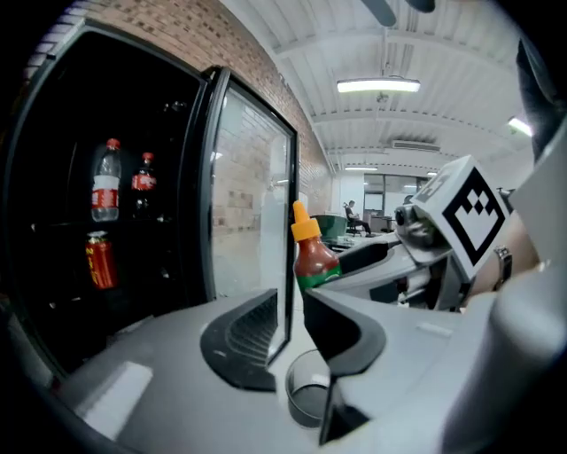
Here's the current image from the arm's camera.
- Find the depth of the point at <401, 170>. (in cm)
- 376.0 cm
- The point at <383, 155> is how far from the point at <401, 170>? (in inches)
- 51.8 in
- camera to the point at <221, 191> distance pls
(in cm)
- 26.5 cm
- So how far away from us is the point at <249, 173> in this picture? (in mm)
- 334 mm
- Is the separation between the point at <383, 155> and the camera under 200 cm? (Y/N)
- N
